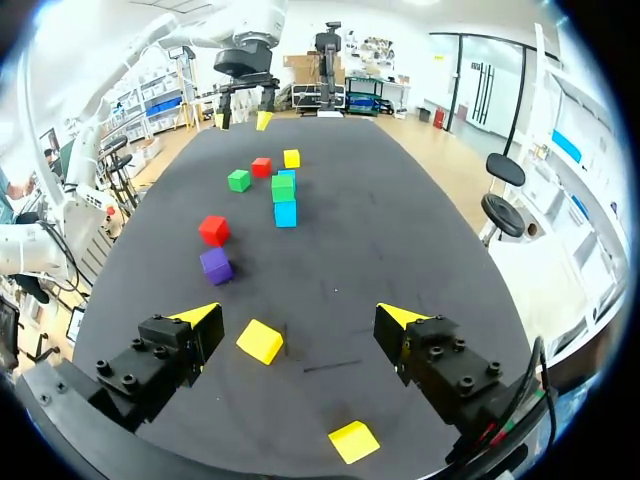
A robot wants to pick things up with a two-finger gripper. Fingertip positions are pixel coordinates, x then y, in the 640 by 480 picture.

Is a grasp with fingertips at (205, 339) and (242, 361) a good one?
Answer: No

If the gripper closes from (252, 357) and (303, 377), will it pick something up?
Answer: No

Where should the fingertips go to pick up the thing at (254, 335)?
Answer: [[242, 369], [279, 319]]

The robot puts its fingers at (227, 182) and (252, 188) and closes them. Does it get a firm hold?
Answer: Yes

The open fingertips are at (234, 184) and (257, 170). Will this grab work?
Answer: No

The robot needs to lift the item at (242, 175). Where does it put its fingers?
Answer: [[225, 182], [254, 187]]

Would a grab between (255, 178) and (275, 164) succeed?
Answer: Yes

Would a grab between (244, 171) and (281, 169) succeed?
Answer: Yes

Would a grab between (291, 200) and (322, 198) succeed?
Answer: No

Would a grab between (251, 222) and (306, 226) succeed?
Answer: No

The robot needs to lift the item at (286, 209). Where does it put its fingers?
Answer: [[266, 202], [302, 200]]

